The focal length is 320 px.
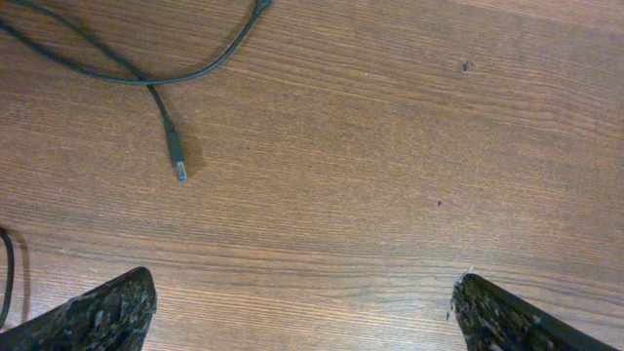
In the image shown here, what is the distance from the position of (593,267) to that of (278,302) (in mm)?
281

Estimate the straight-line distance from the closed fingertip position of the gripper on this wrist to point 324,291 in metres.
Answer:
0.174

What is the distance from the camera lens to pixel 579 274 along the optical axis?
0.279m

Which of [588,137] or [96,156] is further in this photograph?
[588,137]

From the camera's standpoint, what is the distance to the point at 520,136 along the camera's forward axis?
11.23 inches

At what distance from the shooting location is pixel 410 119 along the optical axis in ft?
0.909

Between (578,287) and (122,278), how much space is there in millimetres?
354

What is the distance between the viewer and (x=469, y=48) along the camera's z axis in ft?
0.946

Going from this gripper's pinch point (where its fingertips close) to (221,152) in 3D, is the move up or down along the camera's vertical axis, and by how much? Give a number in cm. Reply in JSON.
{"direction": "up", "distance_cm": 5.3}

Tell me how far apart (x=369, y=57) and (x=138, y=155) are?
8.29 inches

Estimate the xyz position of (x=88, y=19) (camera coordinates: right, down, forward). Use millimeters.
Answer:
(-186, -129, 259)

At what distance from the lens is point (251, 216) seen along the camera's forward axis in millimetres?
258

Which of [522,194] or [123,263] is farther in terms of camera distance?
[522,194]

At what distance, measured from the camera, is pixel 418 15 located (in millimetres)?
287

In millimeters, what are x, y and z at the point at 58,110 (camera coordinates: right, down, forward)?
(-203, -52, 251)

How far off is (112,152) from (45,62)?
0.300 feet

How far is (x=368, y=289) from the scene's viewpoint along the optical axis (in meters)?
0.261

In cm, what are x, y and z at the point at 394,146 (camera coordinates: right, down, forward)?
(7.0, -2.5, 27.4)

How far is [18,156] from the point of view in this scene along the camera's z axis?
245 mm

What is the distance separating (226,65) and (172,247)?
0.509 ft

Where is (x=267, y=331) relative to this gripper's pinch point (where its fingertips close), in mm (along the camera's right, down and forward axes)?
(-35, 91, 156)

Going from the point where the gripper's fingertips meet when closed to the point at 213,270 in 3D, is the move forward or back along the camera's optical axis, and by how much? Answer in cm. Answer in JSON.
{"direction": "forward", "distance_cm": 15.6}

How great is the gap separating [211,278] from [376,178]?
158 mm

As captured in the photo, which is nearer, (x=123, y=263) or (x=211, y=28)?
(x=123, y=263)

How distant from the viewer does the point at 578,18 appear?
30.1 centimetres
